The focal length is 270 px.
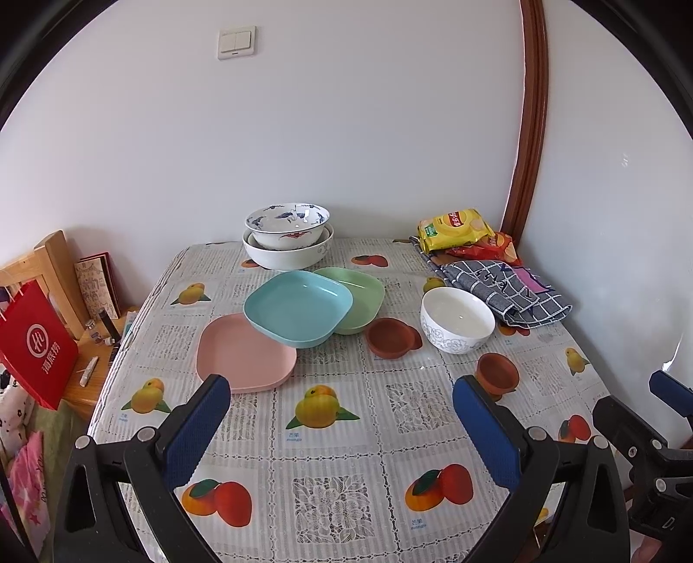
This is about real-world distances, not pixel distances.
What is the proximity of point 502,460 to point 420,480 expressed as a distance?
0.23 meters

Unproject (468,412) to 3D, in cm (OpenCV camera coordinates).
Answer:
(5.1, 4.4, 9.2)

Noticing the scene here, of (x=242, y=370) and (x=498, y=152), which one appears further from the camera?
(x=498, y=152)

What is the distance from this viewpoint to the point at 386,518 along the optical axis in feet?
0.67

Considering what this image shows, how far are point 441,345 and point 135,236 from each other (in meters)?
0.81

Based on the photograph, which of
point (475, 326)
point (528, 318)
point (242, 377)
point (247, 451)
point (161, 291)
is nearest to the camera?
point (247, 451)

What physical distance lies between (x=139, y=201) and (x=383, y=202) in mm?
675

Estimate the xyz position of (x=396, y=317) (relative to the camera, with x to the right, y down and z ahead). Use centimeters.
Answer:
(9.4, 2.7, 45.1)

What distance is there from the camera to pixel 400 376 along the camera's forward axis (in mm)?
356

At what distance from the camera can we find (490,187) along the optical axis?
663 mm

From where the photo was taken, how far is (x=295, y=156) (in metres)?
0.56

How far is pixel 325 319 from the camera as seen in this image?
0.38 meters

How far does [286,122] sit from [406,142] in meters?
0.30

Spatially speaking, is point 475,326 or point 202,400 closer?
point 202,400

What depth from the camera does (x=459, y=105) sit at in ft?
1.68

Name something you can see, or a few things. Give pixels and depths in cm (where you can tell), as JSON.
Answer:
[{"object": "white floral bowl", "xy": [457, 320], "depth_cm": 41.4}, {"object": "folded checked cloth", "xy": [506, 290]}, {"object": "red bag", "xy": [34, 346]}, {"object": "pink plate", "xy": [242, 360], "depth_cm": 35.2}, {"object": "fruit-print table", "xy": [329, 458], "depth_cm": 25.8}, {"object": "blue-patterned bowl", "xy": [288, 225]}]

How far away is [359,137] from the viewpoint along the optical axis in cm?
55.3

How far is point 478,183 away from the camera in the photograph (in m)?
0.65
